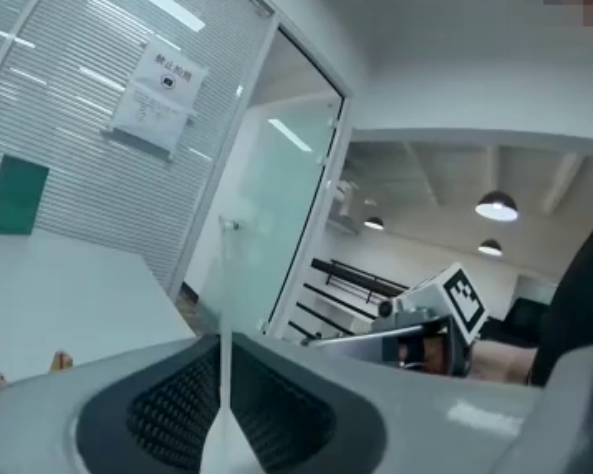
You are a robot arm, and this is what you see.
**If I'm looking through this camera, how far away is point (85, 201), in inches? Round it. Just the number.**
31

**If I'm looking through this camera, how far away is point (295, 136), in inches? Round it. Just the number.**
82

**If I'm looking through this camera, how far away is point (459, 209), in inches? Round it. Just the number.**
194

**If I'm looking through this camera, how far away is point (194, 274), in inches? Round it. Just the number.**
101

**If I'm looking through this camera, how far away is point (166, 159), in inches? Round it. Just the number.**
40

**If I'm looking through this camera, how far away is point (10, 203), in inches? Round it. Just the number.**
18

